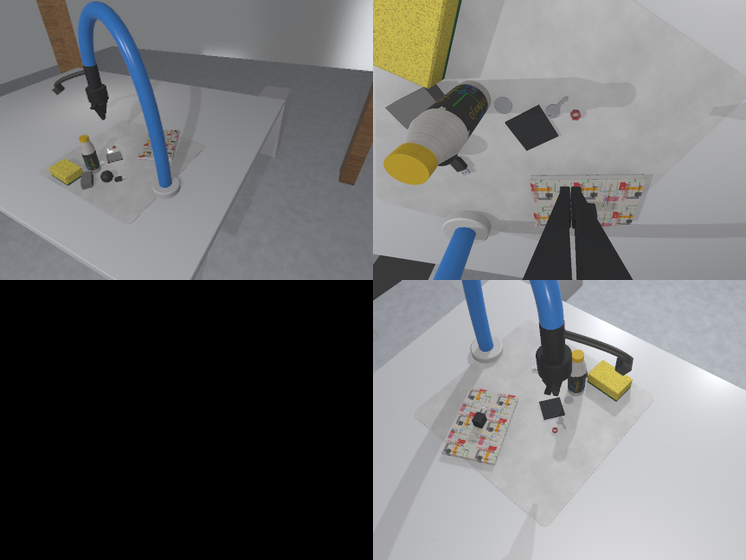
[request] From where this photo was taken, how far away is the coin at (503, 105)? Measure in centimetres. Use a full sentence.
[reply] The coin at (503, 105) has a depth from the camera of 26.2 cm.
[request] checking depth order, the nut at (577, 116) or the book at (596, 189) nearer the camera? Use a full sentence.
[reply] Of the nut at (577, 116) and the book at (596, 189), the lower depth value goes to the nut.
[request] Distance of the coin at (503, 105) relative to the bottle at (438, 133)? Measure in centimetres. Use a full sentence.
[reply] A straight line from the bottle at (438, 133) to the coin at (503, 105) would be 11.2 cm long.
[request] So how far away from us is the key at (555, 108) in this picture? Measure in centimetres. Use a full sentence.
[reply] Along the camera's viewing axis, the key at (555, 108) is 26.5 cm out.
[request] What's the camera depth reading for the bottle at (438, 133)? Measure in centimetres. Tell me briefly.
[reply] The bottle at (438, 133) is at a depth of 16.0 cm.
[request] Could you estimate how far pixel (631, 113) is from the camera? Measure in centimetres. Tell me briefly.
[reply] Pixel (631, 113) lies at roughly 27.5 cm from the camera.
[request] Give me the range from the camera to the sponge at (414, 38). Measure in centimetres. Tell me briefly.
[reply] The depth at the sponge at (414, 38) is 18.7 cm.
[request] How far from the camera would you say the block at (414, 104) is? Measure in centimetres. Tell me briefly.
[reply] The block at (414, 104) sits 23.8 cm from the camera.
